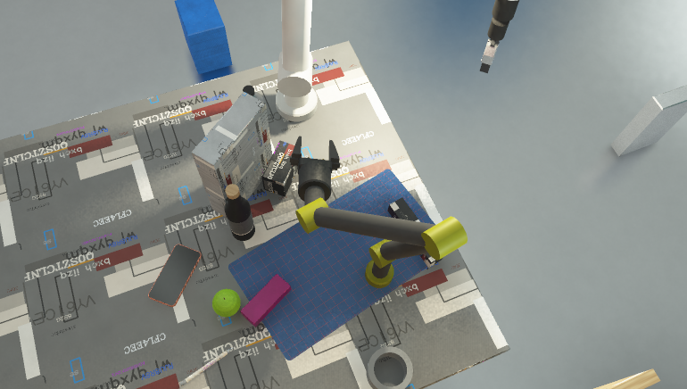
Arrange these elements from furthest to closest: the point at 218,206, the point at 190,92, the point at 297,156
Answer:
the point at 190,92
the point at 218,206
the point at 297,156

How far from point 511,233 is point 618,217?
455 millimetres

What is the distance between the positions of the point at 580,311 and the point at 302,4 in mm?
1541

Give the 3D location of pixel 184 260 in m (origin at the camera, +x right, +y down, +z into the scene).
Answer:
(-0.398, 0.166, 1.448)

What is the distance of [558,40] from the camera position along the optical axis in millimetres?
2708

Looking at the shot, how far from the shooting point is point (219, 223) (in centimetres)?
150.6

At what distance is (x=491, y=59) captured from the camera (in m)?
1.400

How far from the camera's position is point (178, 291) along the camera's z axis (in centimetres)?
141.3

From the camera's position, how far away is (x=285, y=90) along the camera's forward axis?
1.539 meters

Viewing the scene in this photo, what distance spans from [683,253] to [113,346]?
6.815 ft

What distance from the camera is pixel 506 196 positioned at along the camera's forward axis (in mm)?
2324

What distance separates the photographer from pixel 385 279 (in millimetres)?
1421

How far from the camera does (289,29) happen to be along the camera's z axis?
1.358m

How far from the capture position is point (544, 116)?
2.509 meters

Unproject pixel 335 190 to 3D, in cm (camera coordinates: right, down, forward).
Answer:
(-2.3, -1.1, 156.4)

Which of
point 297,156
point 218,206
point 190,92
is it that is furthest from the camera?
point 190,92

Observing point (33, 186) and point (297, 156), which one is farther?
point (33, 186)

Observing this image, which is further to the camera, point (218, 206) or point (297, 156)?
point (218, 206)

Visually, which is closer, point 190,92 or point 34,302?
point 34,302

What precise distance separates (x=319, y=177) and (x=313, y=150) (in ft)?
1.303

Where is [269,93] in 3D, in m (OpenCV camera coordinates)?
(-0.216, -0.297, 1.698)

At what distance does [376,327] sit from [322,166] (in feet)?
1.410

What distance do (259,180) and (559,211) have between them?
4.386ft
